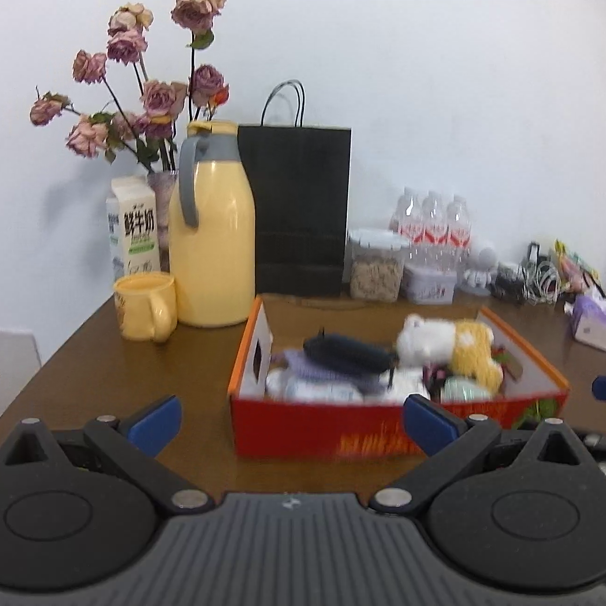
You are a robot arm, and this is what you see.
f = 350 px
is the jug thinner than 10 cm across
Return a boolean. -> false
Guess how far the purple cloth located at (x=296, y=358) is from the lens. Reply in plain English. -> That's 35.3 cm.
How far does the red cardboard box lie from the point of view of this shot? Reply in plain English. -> The red cardboard box sits about 26.9 cm away.
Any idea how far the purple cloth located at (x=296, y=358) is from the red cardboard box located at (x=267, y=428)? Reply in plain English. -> Just about 9.9 cm.
